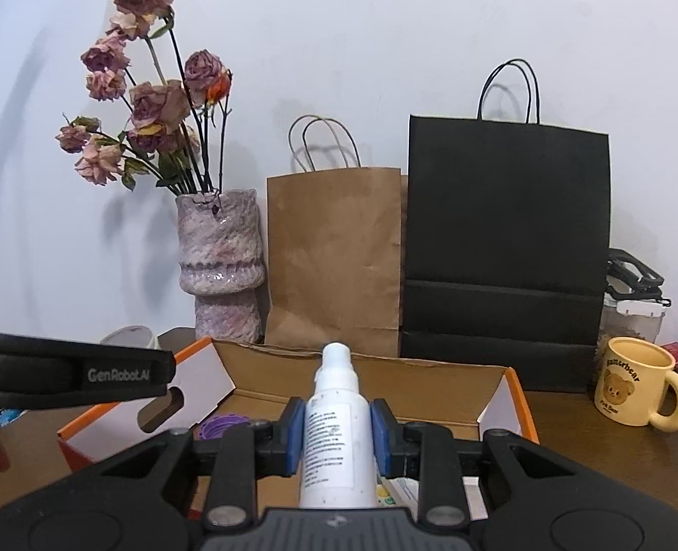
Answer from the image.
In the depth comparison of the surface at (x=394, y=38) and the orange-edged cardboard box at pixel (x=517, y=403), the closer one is the orange-edged cardboard box at pixel (x=517, y=403).
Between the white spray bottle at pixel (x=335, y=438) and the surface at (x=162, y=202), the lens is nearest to the white spray bottle at pixel (x=335, y=438).
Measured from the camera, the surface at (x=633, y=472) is 232 mm away.
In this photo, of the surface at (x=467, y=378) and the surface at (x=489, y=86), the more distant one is the surface at (x=489, y=86).
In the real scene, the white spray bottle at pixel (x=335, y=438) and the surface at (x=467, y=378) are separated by 265 mm, point to point.
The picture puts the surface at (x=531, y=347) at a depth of 408 mm.
